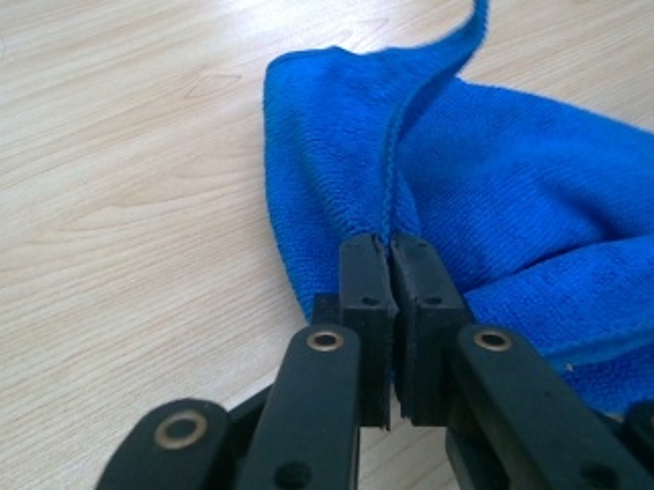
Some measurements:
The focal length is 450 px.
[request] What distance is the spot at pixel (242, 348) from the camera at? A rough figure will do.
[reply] ~157 mm
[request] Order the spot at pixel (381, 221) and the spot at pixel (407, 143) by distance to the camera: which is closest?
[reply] The spot at pixel (381, 221)
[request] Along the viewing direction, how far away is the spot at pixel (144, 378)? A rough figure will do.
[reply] ~153 mm
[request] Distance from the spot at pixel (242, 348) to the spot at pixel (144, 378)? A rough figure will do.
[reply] ~34 mm
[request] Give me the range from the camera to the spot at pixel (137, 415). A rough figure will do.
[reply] ~146 mm
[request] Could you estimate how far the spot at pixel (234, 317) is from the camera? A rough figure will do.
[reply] ~164 mm
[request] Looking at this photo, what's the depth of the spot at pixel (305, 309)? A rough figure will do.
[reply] ~144 mm
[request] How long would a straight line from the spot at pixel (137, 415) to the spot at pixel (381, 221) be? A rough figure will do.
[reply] ~101 mm
